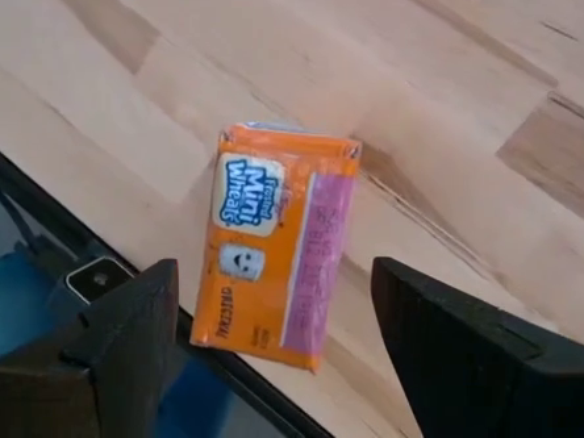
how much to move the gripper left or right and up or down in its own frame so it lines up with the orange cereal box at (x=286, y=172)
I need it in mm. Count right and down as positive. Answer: [3, -21]
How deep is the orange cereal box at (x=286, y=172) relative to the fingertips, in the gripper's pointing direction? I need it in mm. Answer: 20
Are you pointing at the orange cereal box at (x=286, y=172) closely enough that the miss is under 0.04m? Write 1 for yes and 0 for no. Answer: 1
